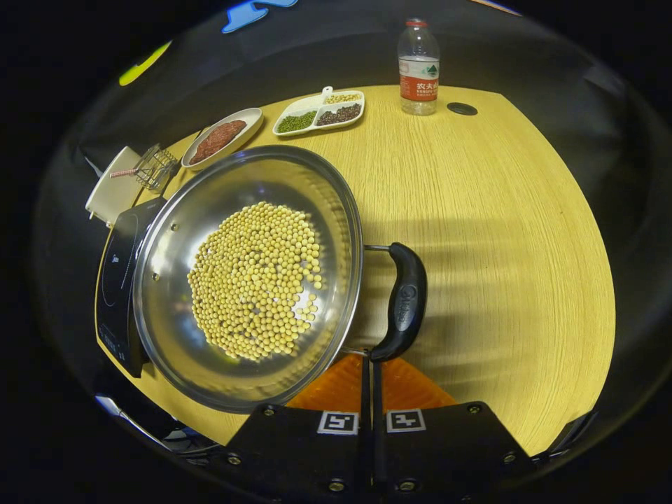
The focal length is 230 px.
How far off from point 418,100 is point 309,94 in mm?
310

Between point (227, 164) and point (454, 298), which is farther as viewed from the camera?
point (227, 164)

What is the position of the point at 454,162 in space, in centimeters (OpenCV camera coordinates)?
(14.5, -13.1, 23.4)

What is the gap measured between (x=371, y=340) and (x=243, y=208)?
219 mm

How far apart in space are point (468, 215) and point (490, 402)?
0.707ft

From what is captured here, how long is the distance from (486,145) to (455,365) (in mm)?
321

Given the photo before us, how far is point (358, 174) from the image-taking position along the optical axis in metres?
0.260

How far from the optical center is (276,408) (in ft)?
0.218

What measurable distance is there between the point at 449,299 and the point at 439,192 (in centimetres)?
13.3

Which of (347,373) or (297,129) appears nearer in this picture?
(347,373)

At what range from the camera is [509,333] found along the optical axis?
0.473 feet

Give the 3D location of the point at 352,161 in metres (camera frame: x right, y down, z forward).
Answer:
(0.018, -0.135, 0.273)

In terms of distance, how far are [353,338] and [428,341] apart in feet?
0.216

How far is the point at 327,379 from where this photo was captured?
100 mm

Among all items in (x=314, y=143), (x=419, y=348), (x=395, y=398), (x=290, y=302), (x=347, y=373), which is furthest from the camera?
(x=314, y=143)

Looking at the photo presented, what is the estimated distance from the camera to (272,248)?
226 millimetres

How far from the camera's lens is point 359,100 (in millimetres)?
324

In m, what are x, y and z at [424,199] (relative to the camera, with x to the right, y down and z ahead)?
(0.094, -0.066, 0.223)

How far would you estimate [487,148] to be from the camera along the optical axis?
232mm

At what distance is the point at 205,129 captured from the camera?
50.9cm

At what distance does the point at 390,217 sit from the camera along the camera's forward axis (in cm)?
22.4

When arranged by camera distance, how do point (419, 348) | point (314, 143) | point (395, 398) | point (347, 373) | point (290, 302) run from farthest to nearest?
point (314, 143)
point (290, 302)
point (419, 348)
point (347, 373)
point (395, 398)

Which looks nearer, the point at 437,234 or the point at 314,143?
the point at 437,234
